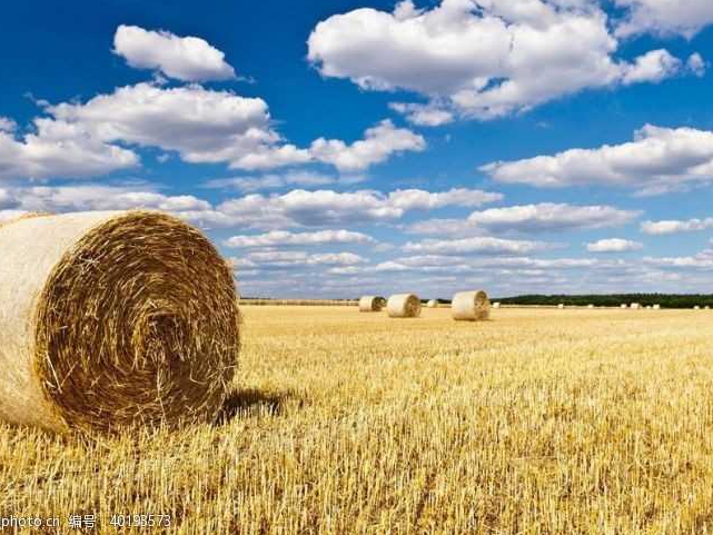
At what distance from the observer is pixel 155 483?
4772 mm

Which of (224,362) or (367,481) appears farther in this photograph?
(224,362)

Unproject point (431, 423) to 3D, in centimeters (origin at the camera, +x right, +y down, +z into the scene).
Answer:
(71, 148, 680)

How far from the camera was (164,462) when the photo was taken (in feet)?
17.6

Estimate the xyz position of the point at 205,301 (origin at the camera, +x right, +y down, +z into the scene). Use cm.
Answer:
(-159, 36, 749)

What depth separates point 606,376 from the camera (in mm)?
10445

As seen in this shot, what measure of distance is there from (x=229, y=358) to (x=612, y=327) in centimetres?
1938

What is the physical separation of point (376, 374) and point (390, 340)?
252 inches

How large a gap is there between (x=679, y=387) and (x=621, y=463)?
4361 millimetres

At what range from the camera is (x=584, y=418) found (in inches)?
289

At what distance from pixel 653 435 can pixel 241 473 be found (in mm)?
4001

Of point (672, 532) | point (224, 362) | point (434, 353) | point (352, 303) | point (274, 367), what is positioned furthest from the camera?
point (352, 303)

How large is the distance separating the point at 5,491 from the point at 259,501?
1716 mm

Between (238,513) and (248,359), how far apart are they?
790 centimetres

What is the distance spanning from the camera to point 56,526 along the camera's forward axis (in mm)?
4057

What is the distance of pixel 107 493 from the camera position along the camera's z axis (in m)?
4.63

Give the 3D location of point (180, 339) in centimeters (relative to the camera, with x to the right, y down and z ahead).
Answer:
(-179, 74, 726)

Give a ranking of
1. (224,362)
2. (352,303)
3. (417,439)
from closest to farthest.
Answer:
(417,439) → (224,362) → (352,303)

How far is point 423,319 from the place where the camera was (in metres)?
29.5

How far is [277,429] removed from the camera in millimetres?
6479

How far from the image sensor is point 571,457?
5831 millimetres

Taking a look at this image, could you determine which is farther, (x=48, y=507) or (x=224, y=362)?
(x=224, y=362)

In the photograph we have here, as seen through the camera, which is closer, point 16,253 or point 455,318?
point 16,253
